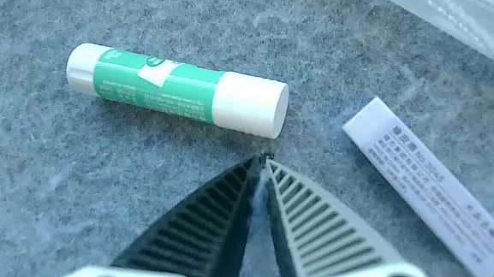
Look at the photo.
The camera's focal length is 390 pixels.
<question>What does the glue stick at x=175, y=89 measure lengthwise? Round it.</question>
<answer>9 centimetres.</answer>
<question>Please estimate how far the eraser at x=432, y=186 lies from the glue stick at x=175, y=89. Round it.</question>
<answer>9 centimetres.</answer>
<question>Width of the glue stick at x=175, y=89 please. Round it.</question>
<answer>2 centimetres.</answer>
